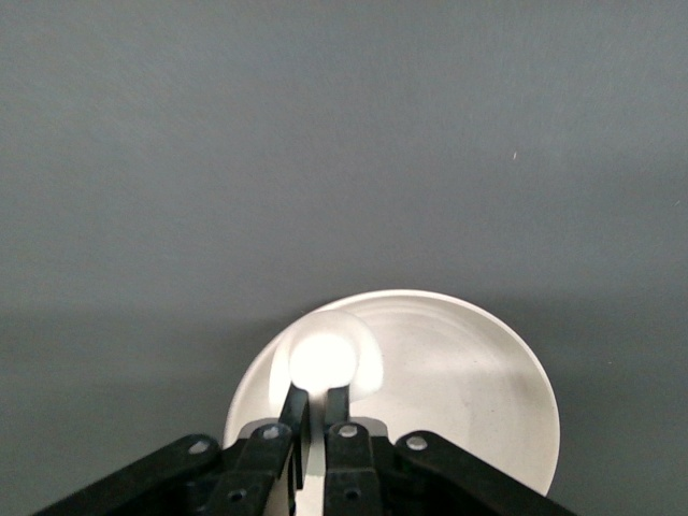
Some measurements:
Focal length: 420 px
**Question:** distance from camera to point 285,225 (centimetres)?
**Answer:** 24.2 cm

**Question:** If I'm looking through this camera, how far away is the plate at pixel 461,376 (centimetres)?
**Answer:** 26.0 cm

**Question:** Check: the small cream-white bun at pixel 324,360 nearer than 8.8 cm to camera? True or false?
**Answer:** false

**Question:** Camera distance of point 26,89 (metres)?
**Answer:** 0.222 m

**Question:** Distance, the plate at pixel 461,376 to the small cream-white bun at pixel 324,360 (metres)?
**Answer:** 0.140 m

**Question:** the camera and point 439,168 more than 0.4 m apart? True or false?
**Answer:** false

